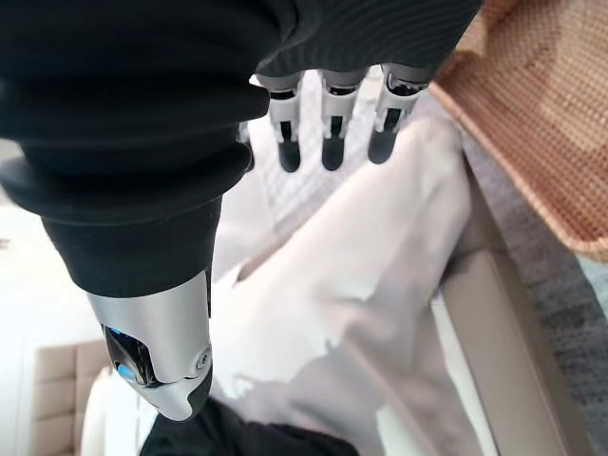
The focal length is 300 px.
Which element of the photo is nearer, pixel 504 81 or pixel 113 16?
pixel 113 16

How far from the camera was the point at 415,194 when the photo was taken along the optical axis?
1.186 ft

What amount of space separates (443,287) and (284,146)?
274 millimetres

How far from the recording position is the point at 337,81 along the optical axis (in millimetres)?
114

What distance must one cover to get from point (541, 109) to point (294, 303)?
375mm

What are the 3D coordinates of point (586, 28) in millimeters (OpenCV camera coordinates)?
(331, -239, 325)

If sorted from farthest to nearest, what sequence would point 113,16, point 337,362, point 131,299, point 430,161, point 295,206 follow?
point 295,206, point 430,161, point 337,362, point 131,299, point 113,16

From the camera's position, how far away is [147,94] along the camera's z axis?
4.8 cm

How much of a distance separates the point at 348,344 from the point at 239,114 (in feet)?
0.891

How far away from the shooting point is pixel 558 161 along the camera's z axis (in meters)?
0.335

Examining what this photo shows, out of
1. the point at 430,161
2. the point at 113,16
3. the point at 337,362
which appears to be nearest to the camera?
the point at 113,16

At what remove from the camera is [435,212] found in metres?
0.352

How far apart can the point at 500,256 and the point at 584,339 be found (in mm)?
181

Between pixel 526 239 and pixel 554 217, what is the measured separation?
218mm

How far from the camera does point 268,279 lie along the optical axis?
0.389 meters

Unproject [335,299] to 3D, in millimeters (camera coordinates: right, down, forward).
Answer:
(47, 62, 318)

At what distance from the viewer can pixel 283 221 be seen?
1066mm

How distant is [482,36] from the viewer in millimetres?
415

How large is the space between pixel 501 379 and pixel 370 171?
0.900 feet

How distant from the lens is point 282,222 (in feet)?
3.494

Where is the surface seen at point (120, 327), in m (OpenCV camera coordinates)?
(-0.050, 0.025, 0.087)

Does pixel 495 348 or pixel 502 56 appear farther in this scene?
pixel 502 56

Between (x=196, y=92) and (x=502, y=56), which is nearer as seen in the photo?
(x=196, y=92)
